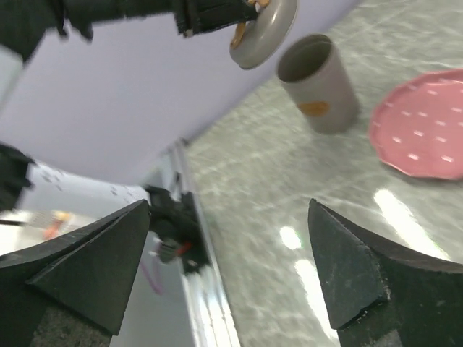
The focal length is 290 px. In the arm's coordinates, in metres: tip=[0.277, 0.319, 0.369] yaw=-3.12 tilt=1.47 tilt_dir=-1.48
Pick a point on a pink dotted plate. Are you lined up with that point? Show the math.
Pink dotted plate: at (415, 134)
Going straight down, the gripper lands at: (374, 298)
Error right in the picture ≈ 0.122 m
Error up in the picture ≈ 0.233 m
Picture right, in the arm's axes = (cos(yaw), sin(yaw)) = (cos(-3.12), sin(-3.12)) = (-1.000, -0.022)
Picture up, in the arm's axes = (-sin(yaw), cos(yaw)) = (0.022, -1.000)
Move = error right × picture right + error up × picture up = 0.122 × (-1.000, -0.022) + 0.233 × (0.022, -1.000) = (-0.117, -0.236) m
New position = tip + move = (0.277, 0.319) + (-0.117, -0.236) = (0.160, 0.083) m
Length of the move = √((-0.117)² + (-0.236)²) = 0.263 m
Lined up (within 0.02 m)? 0.263 ≥ 0.02, so no
